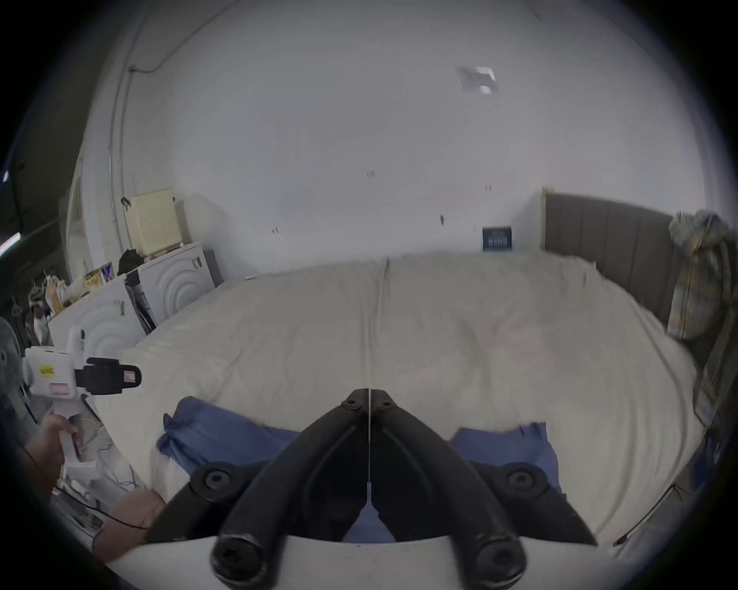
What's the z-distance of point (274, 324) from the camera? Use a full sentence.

The depth of point (274, 324) is 25.0 inches.

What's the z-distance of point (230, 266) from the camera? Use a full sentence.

The depth of point (230, 266) is 56.2 inches.

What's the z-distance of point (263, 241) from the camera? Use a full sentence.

The depth of point (263, 241) is 50.9 inches.

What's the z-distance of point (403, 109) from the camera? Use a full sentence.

The depth of point (403, 109) is 33.2 inches.

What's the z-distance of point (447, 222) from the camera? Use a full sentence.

The depth of point (447, 222) is 42.0 inches.

